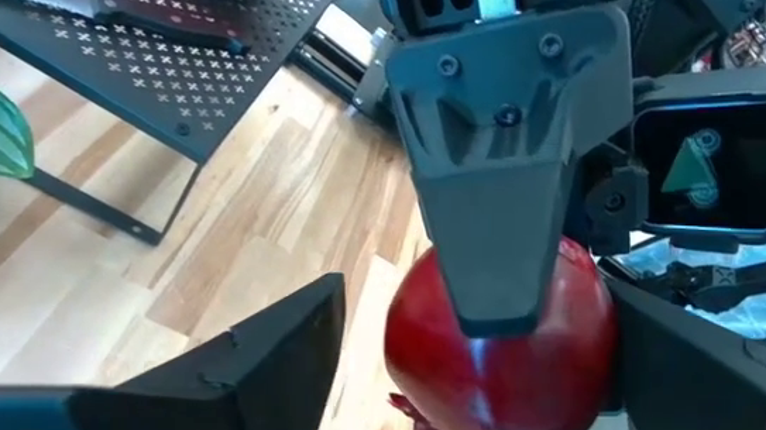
### After the green leaf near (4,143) and the pomegranate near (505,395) trade places, the green leaf ends up on which side of where it started in the image, right or left?
a. right
b. left
a.

### After swapping the pomegranate with the green leaf, is the pomegranate on the left or right side of the green leaf, as seen by the camera?
a. right
b. left
b.

### Taking the top-left corner as the origin, which would have the minimum y pixel coordinate, the green leaf or the pomegranate?
a. the pomegranate
b. the green leaf
b.

